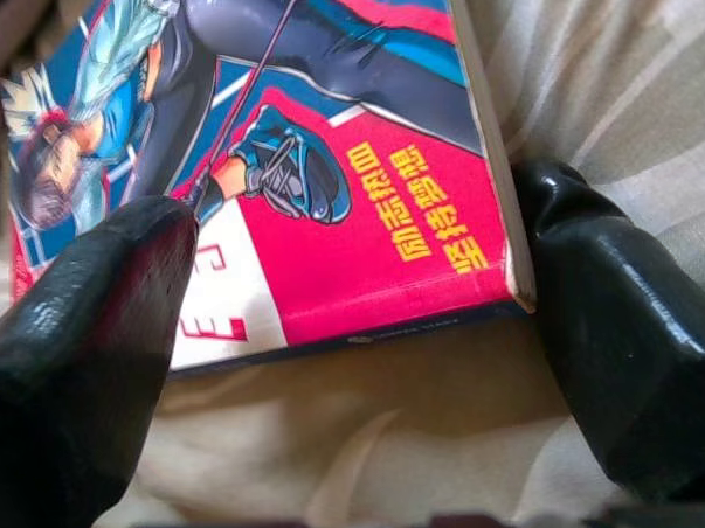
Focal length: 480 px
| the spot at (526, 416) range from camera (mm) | 91 |
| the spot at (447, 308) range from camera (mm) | 79 |
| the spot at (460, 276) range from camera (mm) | 78 |
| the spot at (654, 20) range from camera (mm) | 84 |
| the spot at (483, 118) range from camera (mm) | 80 |
